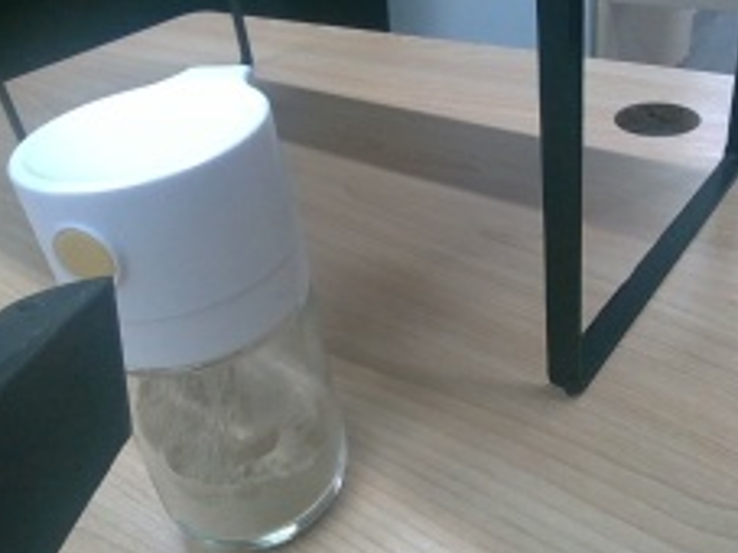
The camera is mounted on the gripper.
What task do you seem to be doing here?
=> I seem to be reaching for a glass jar with a white top to grasp it.
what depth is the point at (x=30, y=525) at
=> Roughly 2.9 in
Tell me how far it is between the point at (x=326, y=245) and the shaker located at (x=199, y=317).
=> Roughly 8.8 in
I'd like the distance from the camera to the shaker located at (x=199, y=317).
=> Roughly 7.1 in
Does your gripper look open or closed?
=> It looks open.
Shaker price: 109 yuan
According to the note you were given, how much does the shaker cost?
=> The shaker costs 109 yuan.
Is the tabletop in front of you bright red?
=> No, the tabletop is a light wood colour.
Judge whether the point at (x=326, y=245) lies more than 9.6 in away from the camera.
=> Yep
